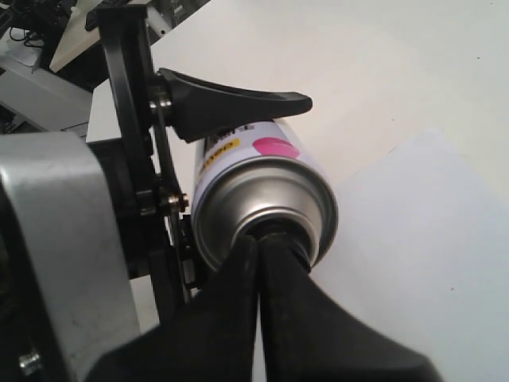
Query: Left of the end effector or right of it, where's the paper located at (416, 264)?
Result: The paper located at (416, 264)? right.
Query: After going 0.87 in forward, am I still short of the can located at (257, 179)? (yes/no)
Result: Yes.
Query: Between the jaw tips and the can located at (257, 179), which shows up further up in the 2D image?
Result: In the 2D image, the can located at (257, 179) appears further up.
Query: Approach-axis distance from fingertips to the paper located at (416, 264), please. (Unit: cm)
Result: Something like 11.6 cm.
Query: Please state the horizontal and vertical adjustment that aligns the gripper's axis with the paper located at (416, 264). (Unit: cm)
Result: It's 10.4 cm to the right and 6.9 cm down.
